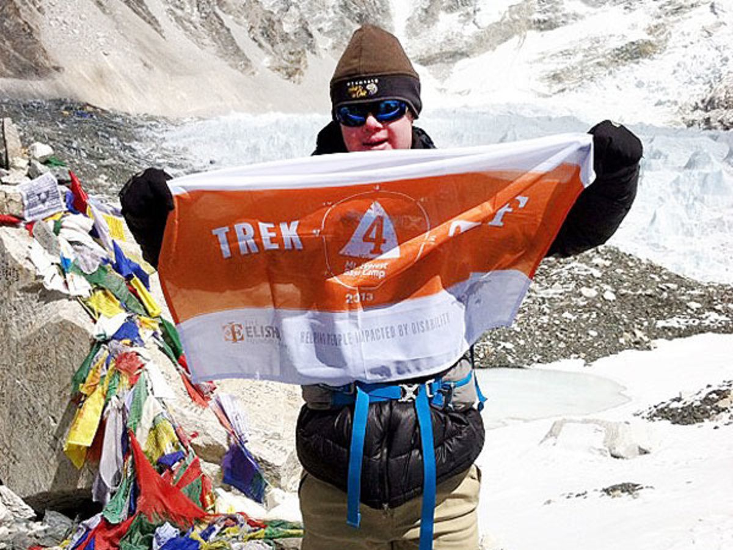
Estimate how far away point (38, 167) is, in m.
4.561
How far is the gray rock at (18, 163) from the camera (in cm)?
463.7
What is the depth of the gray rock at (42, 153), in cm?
482.8
